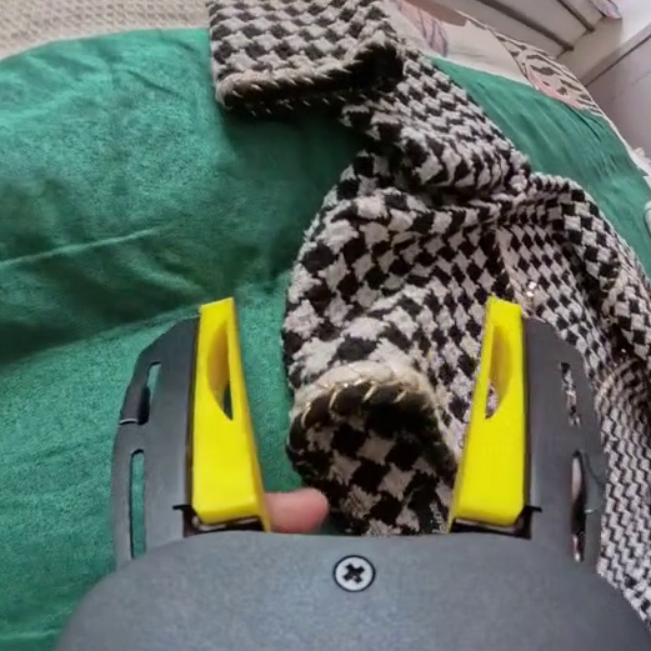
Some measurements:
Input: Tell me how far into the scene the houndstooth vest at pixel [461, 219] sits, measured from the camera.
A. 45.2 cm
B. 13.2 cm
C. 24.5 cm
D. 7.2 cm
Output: C
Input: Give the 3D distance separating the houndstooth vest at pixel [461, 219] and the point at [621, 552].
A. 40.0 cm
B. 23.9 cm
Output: A
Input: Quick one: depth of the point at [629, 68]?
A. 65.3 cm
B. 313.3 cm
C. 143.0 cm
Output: C
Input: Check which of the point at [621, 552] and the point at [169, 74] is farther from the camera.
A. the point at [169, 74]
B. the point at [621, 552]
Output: B
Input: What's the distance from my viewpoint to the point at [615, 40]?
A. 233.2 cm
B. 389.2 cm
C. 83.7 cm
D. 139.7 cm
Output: D
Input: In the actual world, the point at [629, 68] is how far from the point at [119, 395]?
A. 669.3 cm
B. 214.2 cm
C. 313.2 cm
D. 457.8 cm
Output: C
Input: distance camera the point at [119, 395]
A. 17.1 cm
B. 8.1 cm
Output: A
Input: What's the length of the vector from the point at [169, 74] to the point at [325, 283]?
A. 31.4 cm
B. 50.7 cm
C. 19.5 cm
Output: C
